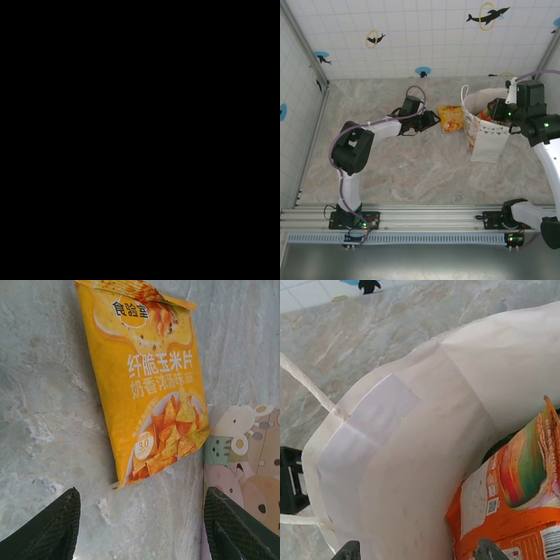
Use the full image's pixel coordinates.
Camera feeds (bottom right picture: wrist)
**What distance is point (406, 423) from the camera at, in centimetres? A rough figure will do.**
24 centimetres

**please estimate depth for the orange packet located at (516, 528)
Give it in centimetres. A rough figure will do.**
22 centimetres

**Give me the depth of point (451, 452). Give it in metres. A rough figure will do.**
0.30 metres

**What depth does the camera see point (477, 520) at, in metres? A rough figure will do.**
0.26 metres

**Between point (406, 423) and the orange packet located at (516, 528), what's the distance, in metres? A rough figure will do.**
0.10 metres

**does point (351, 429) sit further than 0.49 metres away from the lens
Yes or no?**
No

